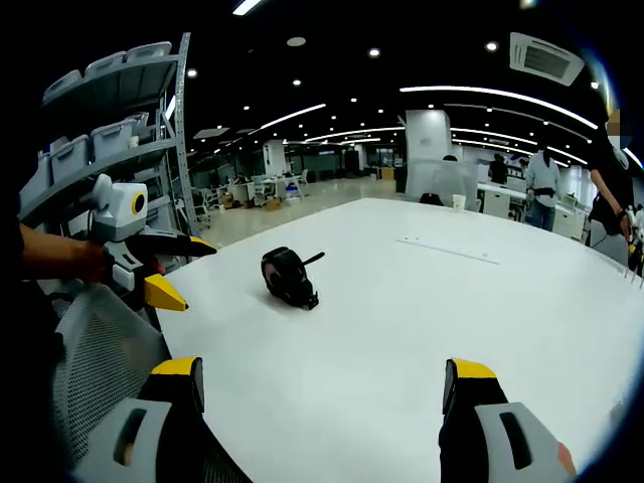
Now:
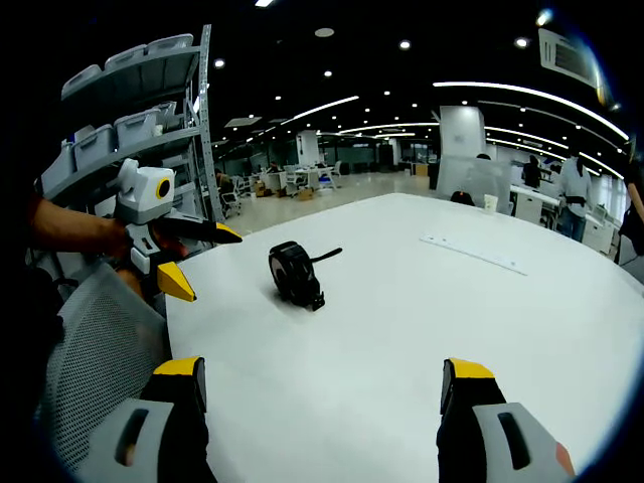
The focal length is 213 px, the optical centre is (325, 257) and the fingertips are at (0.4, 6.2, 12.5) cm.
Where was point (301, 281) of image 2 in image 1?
[295, 283]
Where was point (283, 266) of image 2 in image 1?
[278, 270]
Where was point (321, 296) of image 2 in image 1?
[315, 296]
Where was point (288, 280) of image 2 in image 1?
[283, 283]
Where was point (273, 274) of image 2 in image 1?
[266, 278]
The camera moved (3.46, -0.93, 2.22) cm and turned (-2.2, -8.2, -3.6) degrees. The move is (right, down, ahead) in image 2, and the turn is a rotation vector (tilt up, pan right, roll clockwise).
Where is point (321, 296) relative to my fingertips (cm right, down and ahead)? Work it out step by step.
Same point in image 1: (315, 296)
Lens distortion: small
Corrected for the turn = (315, 296) rotated by (2.2, 8.2, 3.6) degrees = (343, 288)
Disparity in x = 343 - 321 = 22 px
Pixels from centre = 343 - 325 = 18 px
Depth = (focal length * move right - pixels from centre * move ahead) / disparity = (213 * 3.46 - 18 * 2.22) / 22 = (736.98 - 39.96) / 22 = 697.02 / 22 = 31.7 cm
Right of the camera ≈ -0.5 cm
Down from the camera ≈ 6.0 cm
Offset = (right, down, depth) - fingertips = (-0.5, 6.0, 31.7) - (0.4, 6.2, 12.5) = (-0.9, -0.2, 19.2) cm
Between the fingers? no
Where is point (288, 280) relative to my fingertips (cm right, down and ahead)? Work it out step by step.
Same point in image 1: (283, 283)
Lens distortion: small
Corrected for the turn = (283, 283) rotated by (2.2, 8.2, 3.6) degrees = (313, 273)
Disparity in x = 313 - 288 = 25 px
Pixels from centre = 313 - 325 = -12 px
Depth = (focal length * move right - pixels from centre * move ahead) / disparity = (213 * 3.46 - (-12) * 2.22) / 25 = (736.98 - (-26.64)) / 25 = 763.62 / 25 = 30.5 cm
Right of the camera = (x - centre x) * depth / focal length = (288 - 325) * 30.5 / 213 = -5.3 cm
Down from the camera = (y - centre y) * depth / focal length = (280 - 257) * 30.5 / 213 = 3.3 cm
Offset = (right, down, depth) - fingertips = (-5.3, 3.3, 30.5) - (0.4, 6.2, 12.5) = (-5.7, -2.9, 18.0) cm
Between the fingers? no
